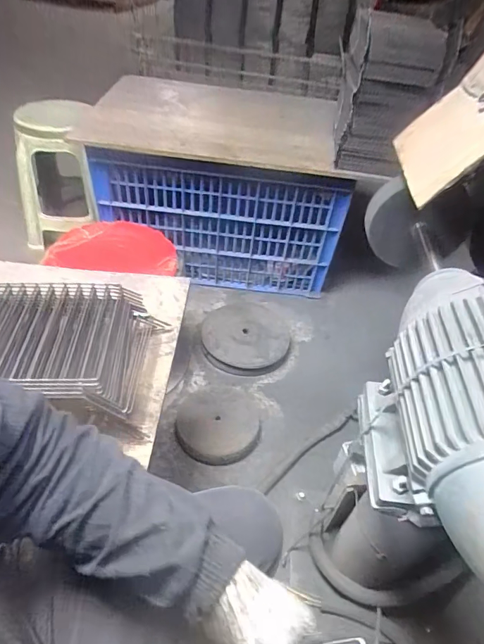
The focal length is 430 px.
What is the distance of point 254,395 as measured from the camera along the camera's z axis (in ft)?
4.09

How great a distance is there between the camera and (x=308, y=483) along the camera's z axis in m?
1.04

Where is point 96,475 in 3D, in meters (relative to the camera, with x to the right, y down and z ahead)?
(-0.127, 0.134, 0.370)

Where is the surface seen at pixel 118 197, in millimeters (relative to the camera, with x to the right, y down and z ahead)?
(-391, -395, 1378)

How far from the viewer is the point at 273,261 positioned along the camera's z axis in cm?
154.0

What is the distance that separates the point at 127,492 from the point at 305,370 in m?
1.00

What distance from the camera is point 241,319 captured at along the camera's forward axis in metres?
1.44

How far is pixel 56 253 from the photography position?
1066 millimetres

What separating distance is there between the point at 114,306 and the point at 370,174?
3.048 ft

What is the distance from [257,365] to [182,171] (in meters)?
0.63

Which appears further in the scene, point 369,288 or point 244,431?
point 369,288

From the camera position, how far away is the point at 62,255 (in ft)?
3.54

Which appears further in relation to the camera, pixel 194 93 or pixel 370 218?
pixel 194 93

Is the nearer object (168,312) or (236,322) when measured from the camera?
(168,312)

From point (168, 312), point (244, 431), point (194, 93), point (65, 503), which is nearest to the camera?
point (65, 503)

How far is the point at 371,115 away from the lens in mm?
1198

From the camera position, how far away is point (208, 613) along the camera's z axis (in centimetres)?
35.0

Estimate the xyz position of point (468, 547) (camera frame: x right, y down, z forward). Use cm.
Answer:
(21.9, 21.7, 40.1)

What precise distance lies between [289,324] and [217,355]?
300mm

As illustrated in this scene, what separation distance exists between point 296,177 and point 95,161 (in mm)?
606

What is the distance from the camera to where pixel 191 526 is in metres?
0.38

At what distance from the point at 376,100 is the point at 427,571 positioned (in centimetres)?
114.5

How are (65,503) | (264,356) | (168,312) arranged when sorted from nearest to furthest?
(65,503) < (168,312) < (264,356)
